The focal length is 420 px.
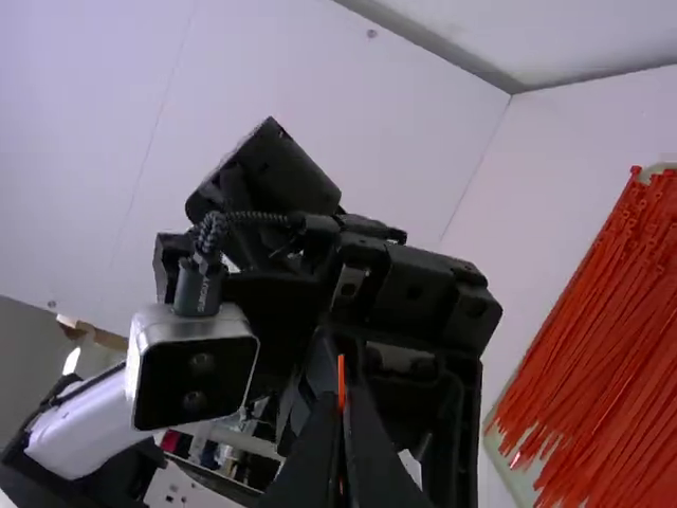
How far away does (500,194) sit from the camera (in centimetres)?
71.3

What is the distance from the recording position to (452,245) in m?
0.812

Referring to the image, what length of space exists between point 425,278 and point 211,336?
8.0 centimetres

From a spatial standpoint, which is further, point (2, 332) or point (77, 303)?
point (2, 332)

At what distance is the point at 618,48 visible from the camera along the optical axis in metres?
0.530

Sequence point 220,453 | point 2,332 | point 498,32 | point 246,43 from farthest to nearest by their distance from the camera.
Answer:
point 2,332
point 220,453
point 246,43
point 498,32

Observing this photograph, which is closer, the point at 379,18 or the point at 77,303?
the point at 379,18

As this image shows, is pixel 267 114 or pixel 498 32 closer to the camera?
pixel 498 32

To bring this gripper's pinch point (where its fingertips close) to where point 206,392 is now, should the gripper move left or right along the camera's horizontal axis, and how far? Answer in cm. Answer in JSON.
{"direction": "left", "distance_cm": 5.0}

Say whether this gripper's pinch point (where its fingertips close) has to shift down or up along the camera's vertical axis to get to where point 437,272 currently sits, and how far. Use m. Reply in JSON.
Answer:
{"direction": "up", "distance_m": 0.030}

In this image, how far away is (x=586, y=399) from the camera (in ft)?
1.318

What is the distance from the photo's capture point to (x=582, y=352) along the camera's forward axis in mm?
427

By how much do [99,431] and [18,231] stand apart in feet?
2.205

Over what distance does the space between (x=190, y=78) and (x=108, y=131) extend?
0.591 feet

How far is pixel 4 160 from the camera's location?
0.748 meters

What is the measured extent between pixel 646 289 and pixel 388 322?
34.7 centimetres

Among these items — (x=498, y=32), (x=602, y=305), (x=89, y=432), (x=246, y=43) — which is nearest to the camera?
(x=89, y=432)

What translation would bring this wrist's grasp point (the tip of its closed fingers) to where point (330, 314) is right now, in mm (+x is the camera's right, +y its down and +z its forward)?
(-4, -13, 66)

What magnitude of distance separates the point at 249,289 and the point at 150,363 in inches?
1.80

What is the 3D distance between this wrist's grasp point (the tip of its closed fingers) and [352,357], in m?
0.048

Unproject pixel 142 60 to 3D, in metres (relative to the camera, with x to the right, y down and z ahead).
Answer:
(-0.348, -0.349, 0.724)

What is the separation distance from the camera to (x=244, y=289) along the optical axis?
0.540 ft

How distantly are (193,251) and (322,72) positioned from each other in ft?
2.304

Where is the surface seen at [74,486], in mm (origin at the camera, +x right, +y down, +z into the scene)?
(-211, 181, 327)

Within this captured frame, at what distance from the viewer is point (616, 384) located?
37.8 cm

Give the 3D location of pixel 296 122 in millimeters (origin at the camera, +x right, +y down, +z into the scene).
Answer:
(-81, -256, 778)

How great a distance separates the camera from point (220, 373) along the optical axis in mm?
151
